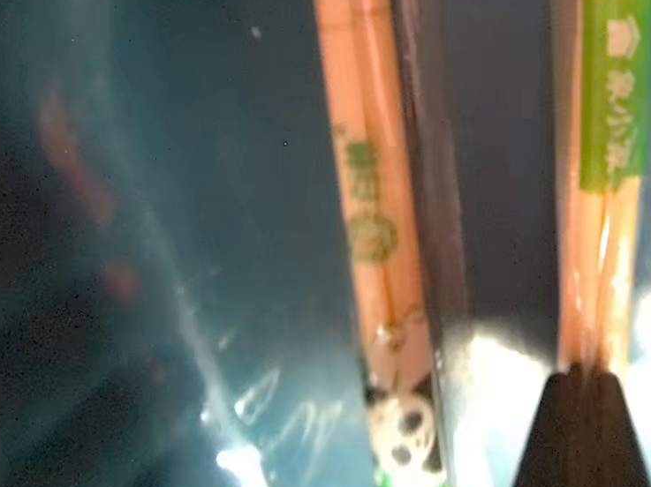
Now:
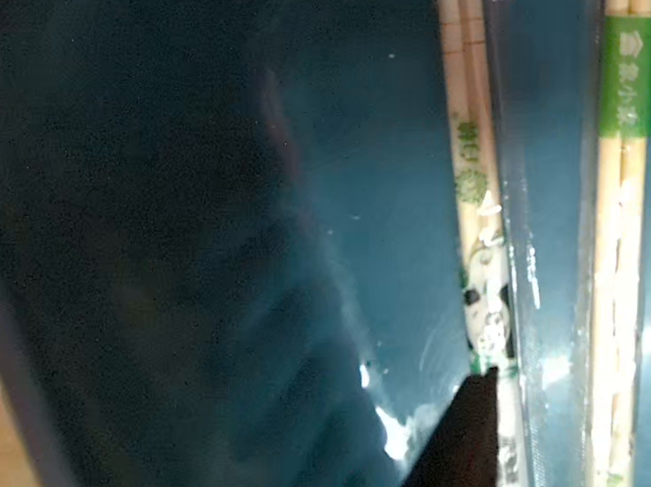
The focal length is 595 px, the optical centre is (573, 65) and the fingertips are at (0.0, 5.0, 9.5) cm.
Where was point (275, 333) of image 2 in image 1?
[88, 443]
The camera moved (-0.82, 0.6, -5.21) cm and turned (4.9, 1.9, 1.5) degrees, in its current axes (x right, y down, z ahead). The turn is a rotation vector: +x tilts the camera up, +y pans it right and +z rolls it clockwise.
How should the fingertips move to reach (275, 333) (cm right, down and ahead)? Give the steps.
Same point in image 1: (88, 443)
Lens distortion: small
Corrected for the turn = (88, 443) rotated by (-4.9, -1.9, -1.5) degrees = (33, 546)
Shift in x = 33 - 275 = -242 px
Pixels from centre = 33 - 573 = -540 px
Depth = (focal length * move right - pixels from centre * move ahead) / shift = (595 * (-0.82) - (-540) * (-5.21)) / (-242) = (-487.9 - 2813.4) / (-242) = -3301.3 / (-242) = 13.6 cm
Right of the camera ≈ -6.9 cm
Down from the camera ≈ 5.8 cm
From the fingertips = (right, down, depth) - fingertips = (-6.9, 5.8, 13.6) - (0.0, 5.0, 9.5) = (-6.9, 0.8, 4.1) cm
Between the fingers? no
